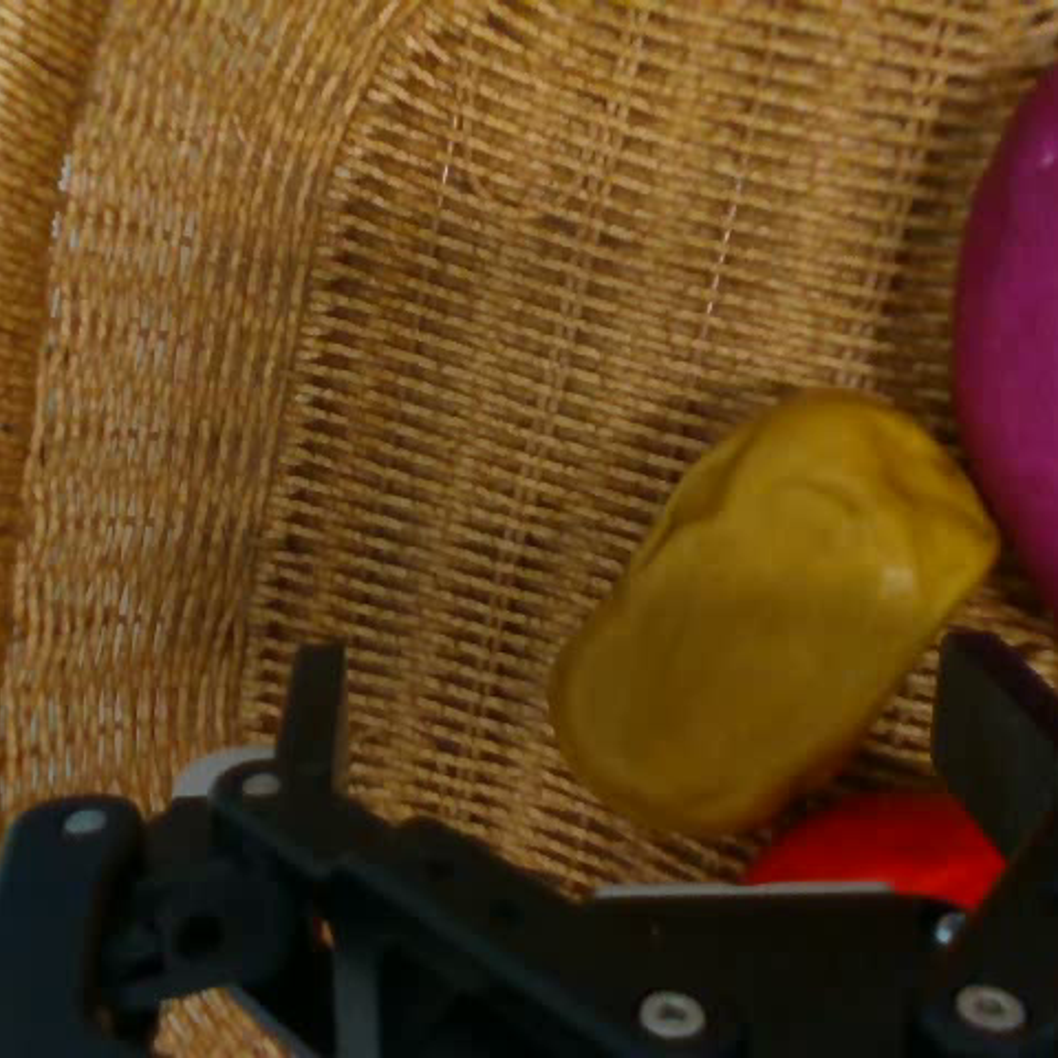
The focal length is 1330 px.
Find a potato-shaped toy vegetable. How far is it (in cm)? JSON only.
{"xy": [812, 552], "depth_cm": 23.1}
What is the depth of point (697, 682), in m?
0.240
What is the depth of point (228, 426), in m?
0.309
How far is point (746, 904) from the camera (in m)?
0.119
